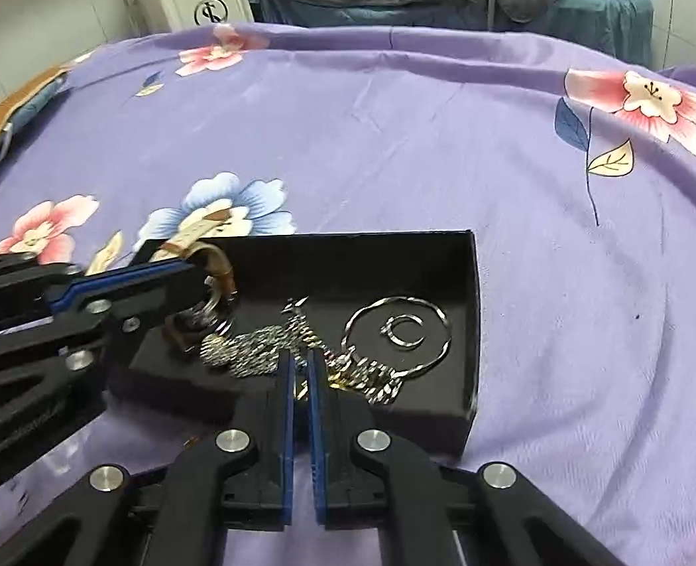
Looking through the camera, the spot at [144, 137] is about 42.5 centimeters away.
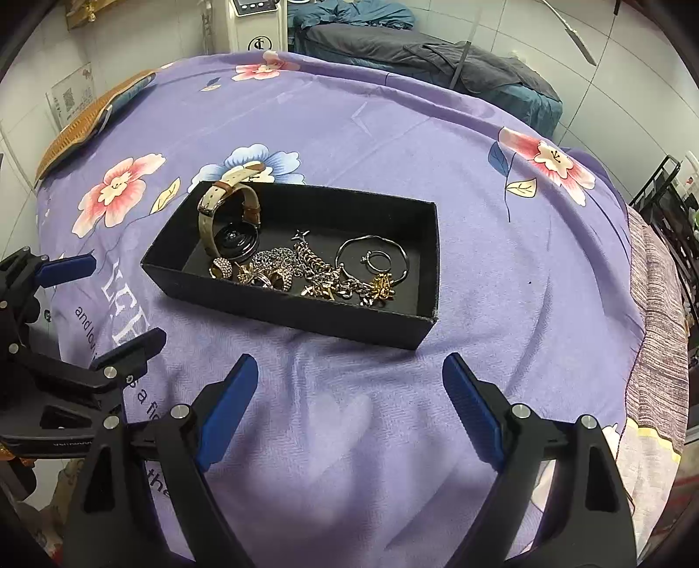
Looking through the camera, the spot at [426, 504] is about 10.7 centimeters away.
